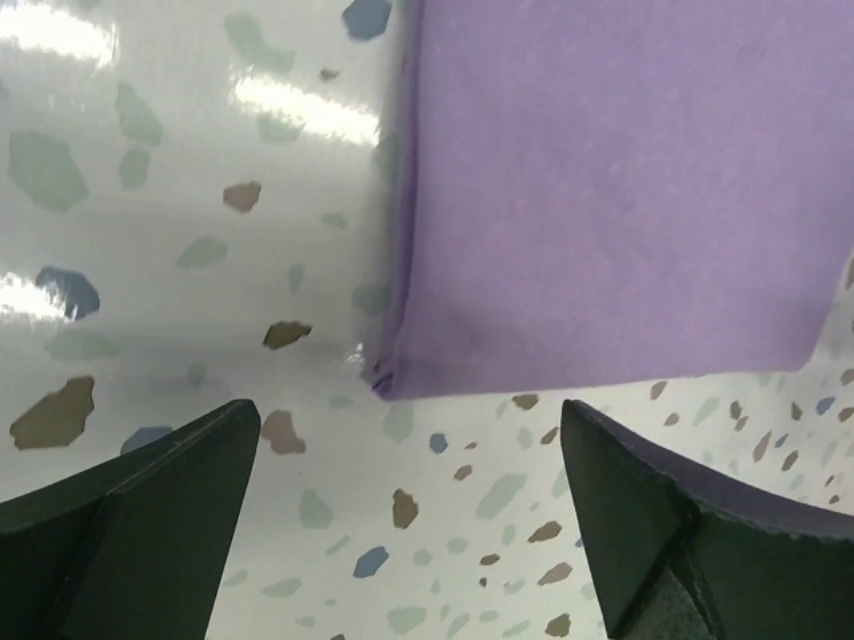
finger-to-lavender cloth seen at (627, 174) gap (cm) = 13.4
